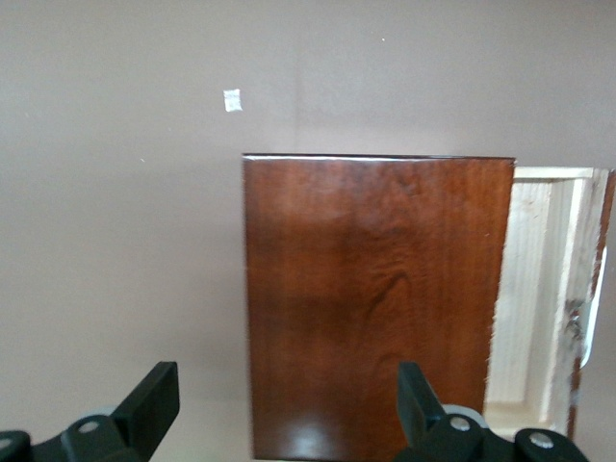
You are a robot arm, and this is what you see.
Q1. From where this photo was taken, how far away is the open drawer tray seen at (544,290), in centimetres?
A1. It's roughly 44.8 cm from the lens.

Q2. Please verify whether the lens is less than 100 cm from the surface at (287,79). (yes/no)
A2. Yes

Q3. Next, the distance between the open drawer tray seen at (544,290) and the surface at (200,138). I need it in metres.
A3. I get 0.507 m.

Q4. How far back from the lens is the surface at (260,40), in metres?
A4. Roughly 0.524 m.

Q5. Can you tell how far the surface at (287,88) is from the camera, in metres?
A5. Looks like 0.536 m.

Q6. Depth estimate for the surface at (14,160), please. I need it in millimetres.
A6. It's roughly 577 mm from the lens.

